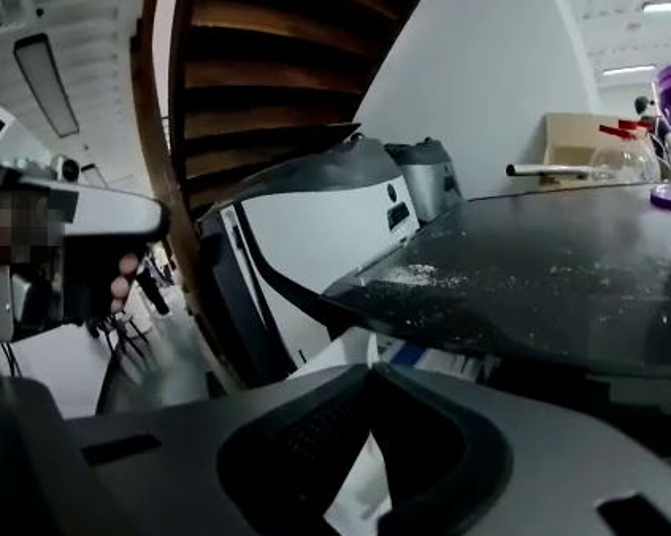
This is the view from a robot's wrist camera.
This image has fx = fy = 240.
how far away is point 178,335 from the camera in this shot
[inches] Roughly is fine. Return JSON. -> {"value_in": 111}
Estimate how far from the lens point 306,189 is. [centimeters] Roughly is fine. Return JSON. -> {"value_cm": 49}
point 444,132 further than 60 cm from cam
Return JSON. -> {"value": true}
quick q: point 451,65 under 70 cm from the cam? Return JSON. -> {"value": false}
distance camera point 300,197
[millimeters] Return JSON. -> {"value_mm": 497}
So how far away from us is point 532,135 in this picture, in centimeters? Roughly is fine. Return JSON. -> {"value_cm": 94}
